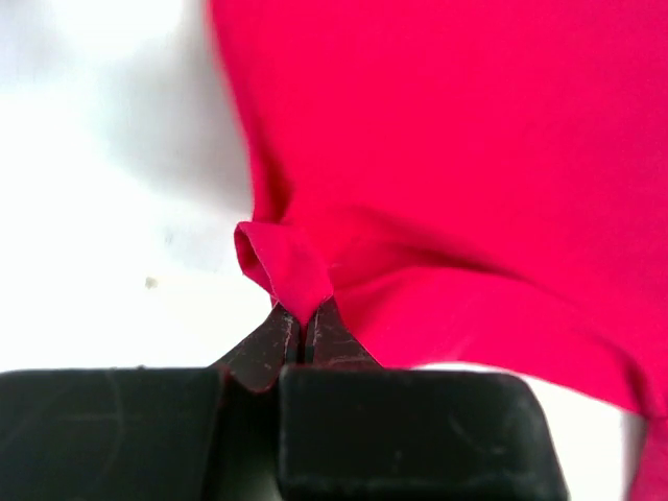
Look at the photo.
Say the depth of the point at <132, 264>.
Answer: approx. 9.1 in
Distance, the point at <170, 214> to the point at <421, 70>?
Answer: approx. 6.0 in
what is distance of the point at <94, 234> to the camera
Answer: approx. 8.7 in
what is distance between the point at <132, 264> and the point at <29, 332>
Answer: approx. 2.9 in
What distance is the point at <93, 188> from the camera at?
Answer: approx. 8.4 in
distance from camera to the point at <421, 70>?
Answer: approx. 8.3 in
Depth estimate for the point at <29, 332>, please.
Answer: approx. 9.3 in
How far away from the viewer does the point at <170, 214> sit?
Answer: approx. 8.8 in
